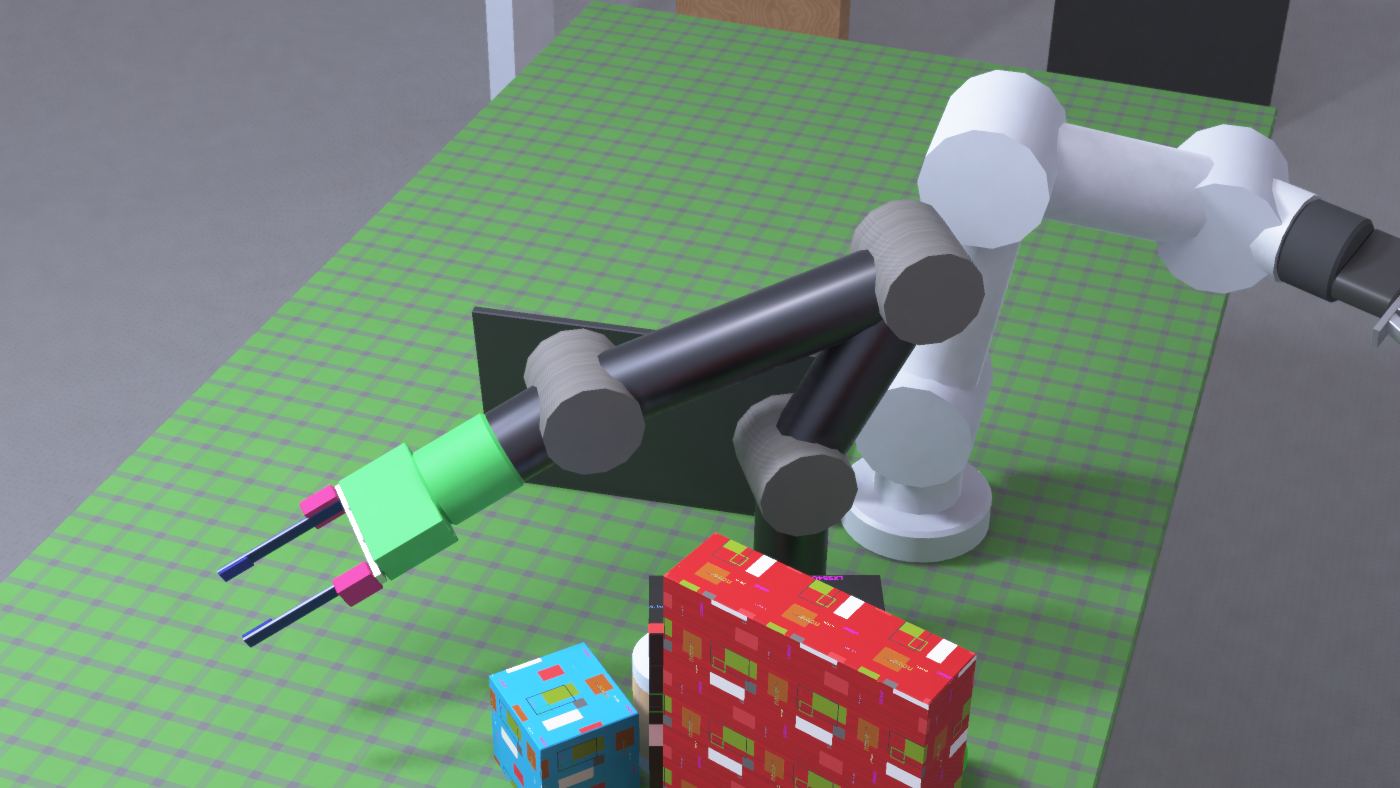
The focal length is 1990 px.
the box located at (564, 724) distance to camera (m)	1.46
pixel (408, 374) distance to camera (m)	1.99
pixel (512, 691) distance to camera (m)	1.49
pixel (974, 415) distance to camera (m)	1.69
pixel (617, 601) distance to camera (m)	1.71
